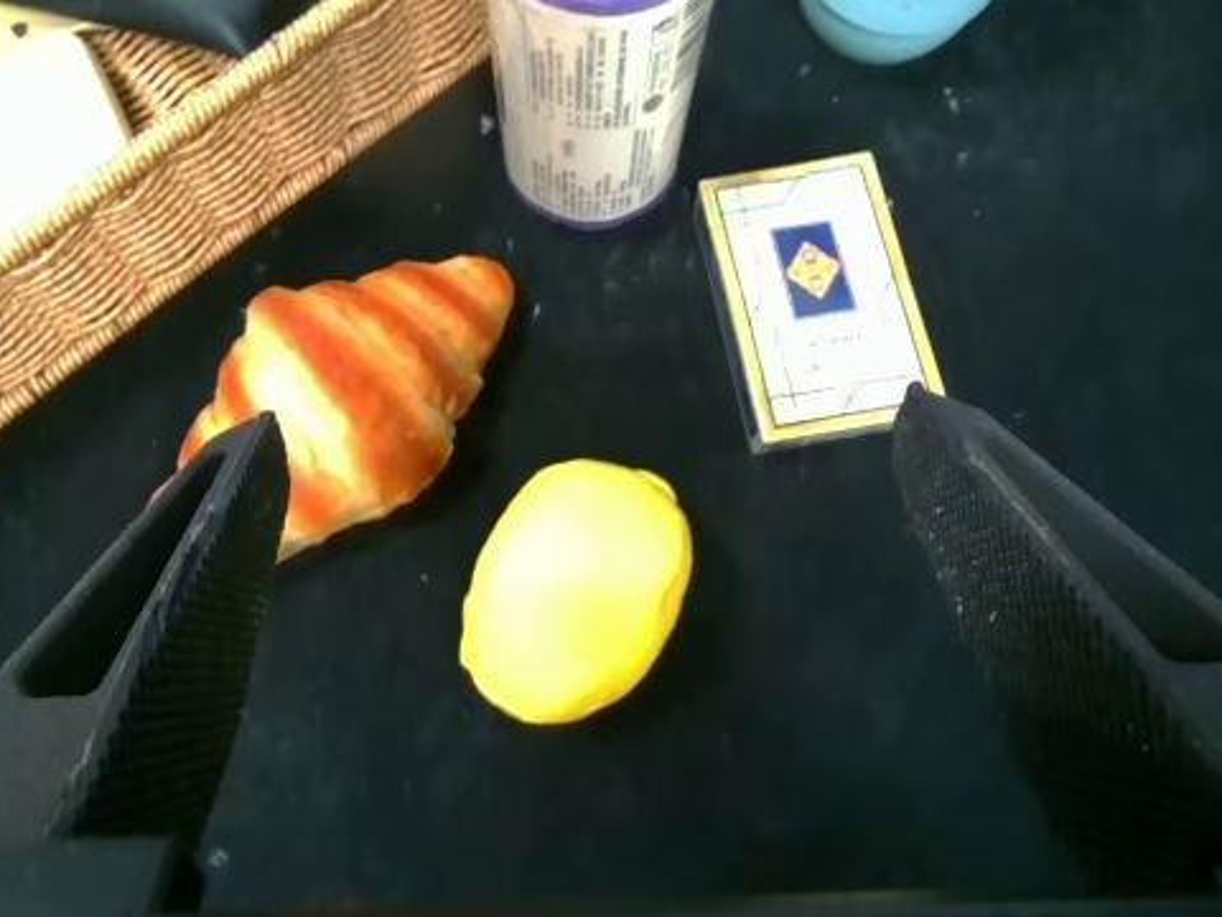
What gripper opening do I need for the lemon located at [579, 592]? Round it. 6 cm
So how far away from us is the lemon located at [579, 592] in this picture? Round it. 22 cm
